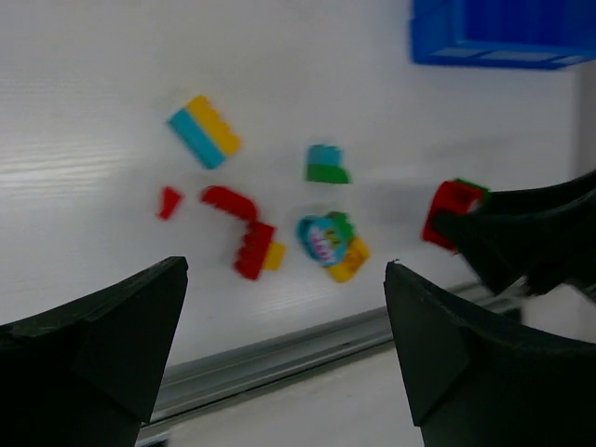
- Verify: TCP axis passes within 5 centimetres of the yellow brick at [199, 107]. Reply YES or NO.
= NO
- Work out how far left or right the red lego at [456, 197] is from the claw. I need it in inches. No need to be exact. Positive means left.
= -6
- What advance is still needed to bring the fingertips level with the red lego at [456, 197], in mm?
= 146
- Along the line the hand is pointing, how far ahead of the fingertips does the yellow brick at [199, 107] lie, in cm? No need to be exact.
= 23
